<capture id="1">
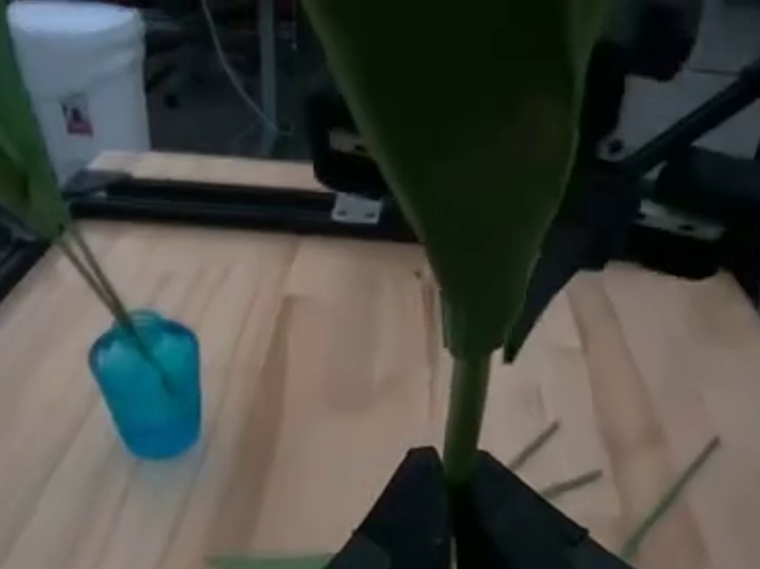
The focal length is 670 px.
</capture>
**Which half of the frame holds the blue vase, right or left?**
Left.

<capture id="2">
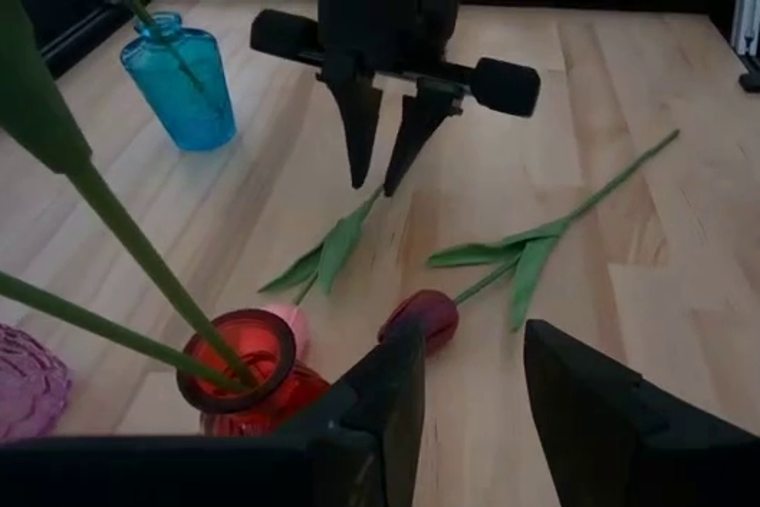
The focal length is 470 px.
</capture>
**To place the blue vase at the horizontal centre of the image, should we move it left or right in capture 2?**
Right.

